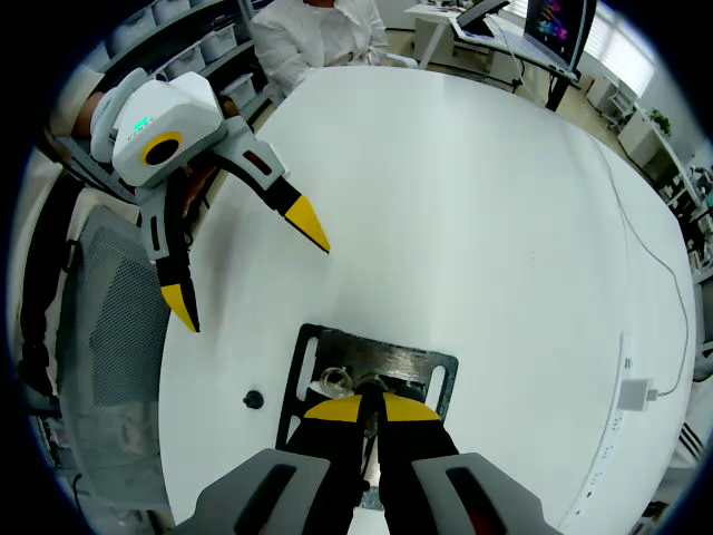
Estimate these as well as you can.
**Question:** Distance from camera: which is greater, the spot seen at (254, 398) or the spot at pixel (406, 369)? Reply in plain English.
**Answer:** Ranking the spot seen at (254, 398) and the spot at pixel (406, 369) by depth, the farther comes out as the spot seen at (254, 398).

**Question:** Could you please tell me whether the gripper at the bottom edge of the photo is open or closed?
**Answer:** Its yellow-tipped fingers are close together, so it looks closed or nearly closed.

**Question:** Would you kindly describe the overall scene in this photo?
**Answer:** This is a wide-angle view of a white table in a bright room, with gripper fingers reaching in from the bottom over a dark tray-like object. Another gripper device is held by a hand at the upper left, and a person in white clothing is near the far side of the table. Shelves with bins, desks and a screen can be seen in the background.

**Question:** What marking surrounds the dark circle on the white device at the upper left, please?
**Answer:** A yellow ring.

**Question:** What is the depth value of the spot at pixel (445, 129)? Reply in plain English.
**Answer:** From the viewpoint of this photo, the spot at pixel (445, 129) is 25.7 cm away.

